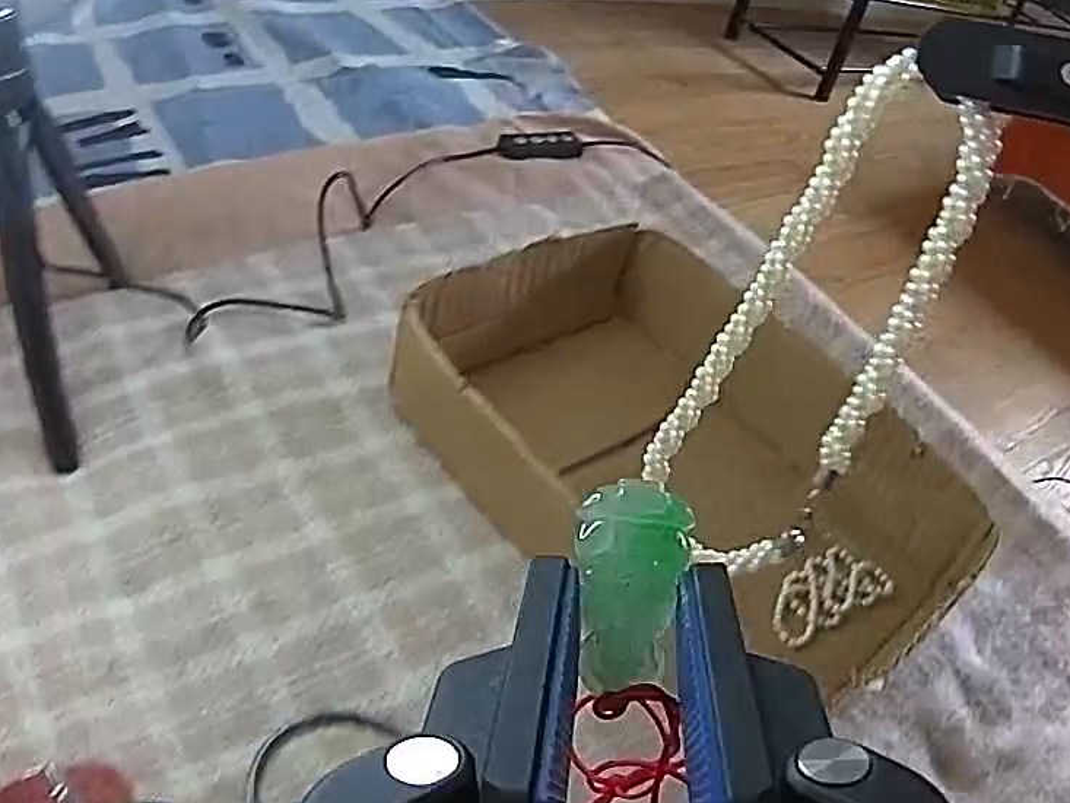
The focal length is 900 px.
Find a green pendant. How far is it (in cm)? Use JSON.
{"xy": [629, 529], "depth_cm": 12.1}
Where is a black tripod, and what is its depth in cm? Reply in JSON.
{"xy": [5, 113], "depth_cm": 30.4}
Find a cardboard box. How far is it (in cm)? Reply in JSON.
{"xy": [540, 364], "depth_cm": 48.4}
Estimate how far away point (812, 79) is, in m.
2.016
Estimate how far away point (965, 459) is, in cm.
51.4
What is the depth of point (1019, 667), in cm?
41.1
